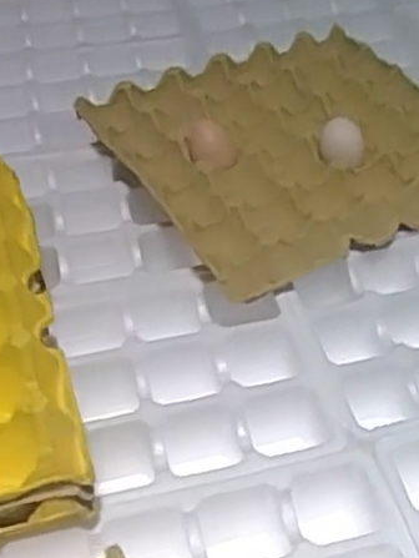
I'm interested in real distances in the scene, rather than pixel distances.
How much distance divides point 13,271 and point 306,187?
0.815 ft

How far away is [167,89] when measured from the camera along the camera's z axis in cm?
77.9

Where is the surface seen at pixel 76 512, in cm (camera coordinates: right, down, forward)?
(-7.5, 13.2, 46.1)

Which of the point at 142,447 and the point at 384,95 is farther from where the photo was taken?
the point at 384,95

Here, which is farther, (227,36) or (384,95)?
(227,36)

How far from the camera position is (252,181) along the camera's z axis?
66.4 cm

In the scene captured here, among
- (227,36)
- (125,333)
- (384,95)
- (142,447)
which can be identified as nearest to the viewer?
(142,447)

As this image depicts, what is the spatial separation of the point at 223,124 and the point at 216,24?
1.019ft

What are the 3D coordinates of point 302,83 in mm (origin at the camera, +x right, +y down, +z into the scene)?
(90, -188, 785)

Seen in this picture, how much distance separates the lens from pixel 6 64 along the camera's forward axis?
0.900 m

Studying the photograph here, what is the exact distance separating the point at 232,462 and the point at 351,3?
681mm

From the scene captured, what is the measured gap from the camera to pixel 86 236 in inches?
26.81

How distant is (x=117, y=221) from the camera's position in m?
0.692

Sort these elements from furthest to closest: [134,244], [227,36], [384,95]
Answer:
[227,36] > [384,95] > [134,244]

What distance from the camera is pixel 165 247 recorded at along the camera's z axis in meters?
0.671

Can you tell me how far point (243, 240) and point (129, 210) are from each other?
135 mm

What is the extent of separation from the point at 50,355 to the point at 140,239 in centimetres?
17.9

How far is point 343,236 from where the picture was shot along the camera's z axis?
642 mm

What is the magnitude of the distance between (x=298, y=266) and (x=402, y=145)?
16.9 centimetres

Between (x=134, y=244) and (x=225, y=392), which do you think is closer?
(x=225, y=392)

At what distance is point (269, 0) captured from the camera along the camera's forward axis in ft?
3.387

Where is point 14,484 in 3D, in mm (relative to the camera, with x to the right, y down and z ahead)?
(-103, 109, 432)

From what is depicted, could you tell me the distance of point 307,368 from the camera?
56.8 centimetres
